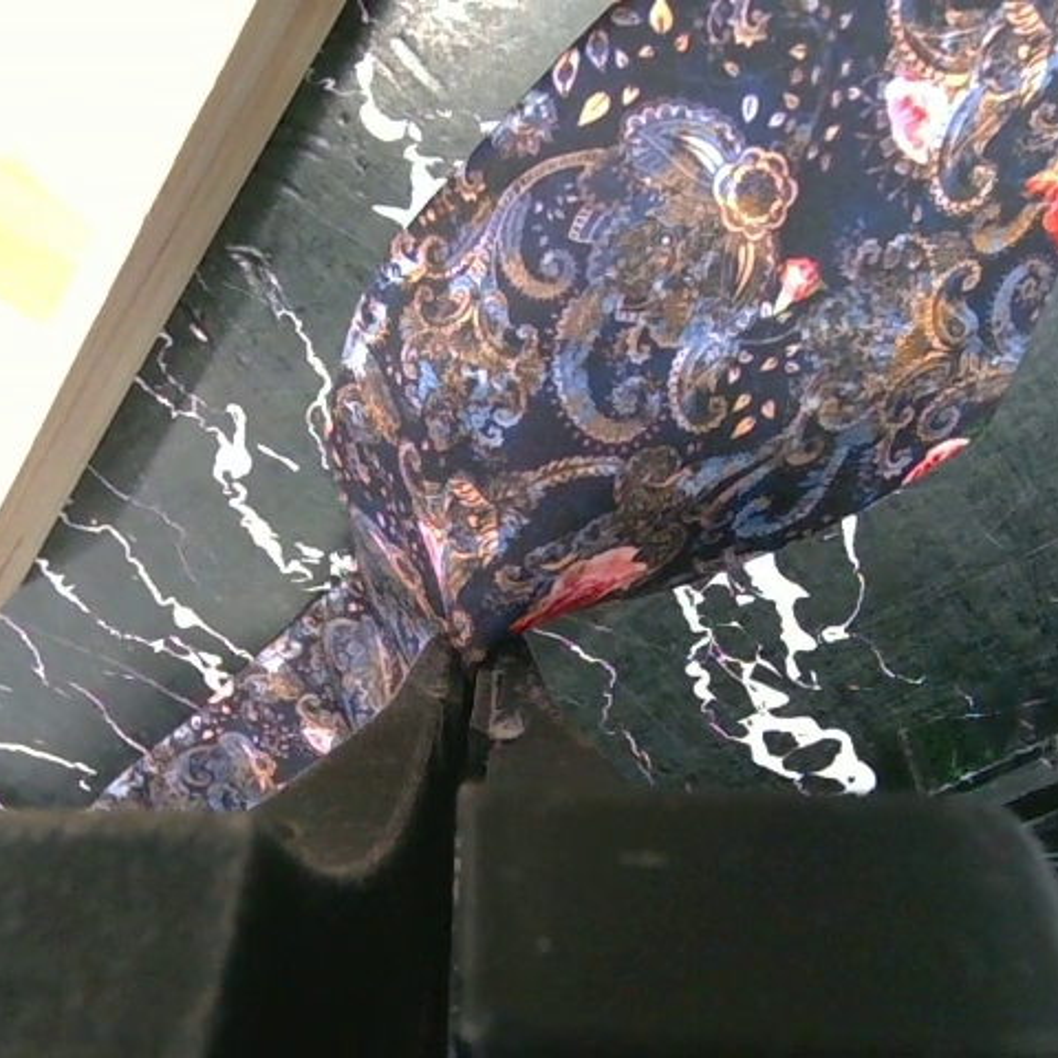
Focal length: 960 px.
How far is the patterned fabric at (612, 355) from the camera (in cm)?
12.4
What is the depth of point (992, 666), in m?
0.247
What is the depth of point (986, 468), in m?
0.221
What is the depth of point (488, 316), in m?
0.114
